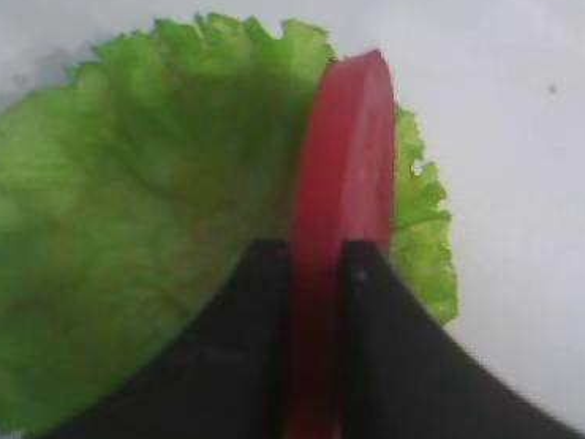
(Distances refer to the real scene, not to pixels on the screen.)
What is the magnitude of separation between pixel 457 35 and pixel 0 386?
0.140 m

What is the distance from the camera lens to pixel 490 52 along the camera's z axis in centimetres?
20.6

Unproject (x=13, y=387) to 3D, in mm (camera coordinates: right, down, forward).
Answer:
(-60, 36, 173)

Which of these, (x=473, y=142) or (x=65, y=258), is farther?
(x=473, y=142)

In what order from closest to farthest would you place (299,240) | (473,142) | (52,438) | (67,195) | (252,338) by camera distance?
(52,438), (252,338), (299,240), (67,195), (473,142)

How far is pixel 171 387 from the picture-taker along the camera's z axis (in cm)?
7.8

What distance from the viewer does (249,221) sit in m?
0.178

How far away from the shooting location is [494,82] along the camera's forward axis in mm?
206

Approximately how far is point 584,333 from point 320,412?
126 millimetres

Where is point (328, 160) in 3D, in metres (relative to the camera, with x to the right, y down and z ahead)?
(0.005, -0.009, 0.116)

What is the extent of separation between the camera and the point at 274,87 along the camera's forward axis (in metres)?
0.173

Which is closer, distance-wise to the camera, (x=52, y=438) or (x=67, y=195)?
(x=52, y=438)

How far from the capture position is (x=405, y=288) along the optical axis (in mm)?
102

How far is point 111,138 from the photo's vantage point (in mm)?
171

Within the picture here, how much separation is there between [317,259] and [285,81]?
0.073 m

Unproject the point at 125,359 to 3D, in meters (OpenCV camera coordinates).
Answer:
(-0.037, 0.030, 0.176)

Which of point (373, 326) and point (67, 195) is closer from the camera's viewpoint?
point (373, 326)

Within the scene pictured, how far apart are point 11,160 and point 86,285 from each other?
0.104 ft

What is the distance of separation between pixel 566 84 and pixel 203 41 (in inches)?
4.11

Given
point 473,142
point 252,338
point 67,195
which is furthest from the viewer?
point 473,142

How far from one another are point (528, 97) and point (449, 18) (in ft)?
0.102

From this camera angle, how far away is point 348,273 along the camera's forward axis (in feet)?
0.348

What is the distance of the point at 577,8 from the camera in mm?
209
